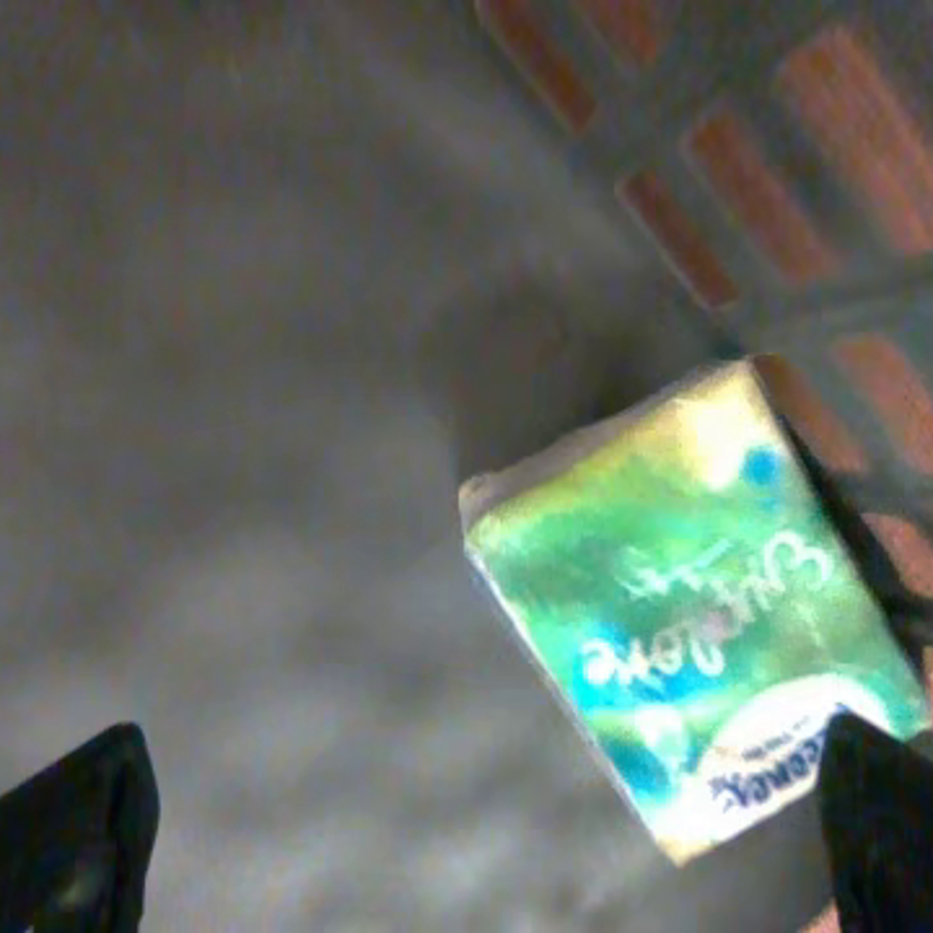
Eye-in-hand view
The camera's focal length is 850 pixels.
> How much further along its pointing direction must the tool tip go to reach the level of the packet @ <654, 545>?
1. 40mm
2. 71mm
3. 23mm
1
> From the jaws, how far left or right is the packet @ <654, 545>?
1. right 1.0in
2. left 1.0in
1
